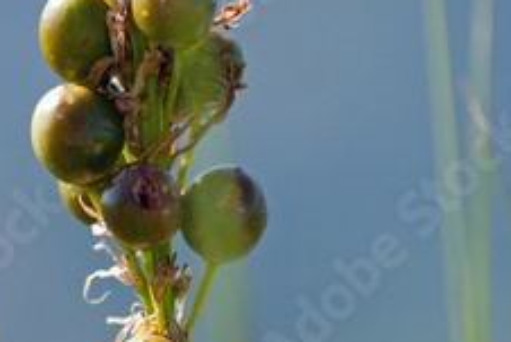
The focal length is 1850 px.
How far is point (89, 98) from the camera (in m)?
0.20
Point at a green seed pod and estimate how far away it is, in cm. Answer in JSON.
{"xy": [78, 134], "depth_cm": 19.4}
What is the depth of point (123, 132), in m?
0.20
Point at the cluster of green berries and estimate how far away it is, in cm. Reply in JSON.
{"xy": [141, 184], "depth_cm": 19.1}
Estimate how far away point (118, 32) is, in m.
0.20
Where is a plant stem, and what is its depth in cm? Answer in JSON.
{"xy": [200, 297], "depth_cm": 19.7}
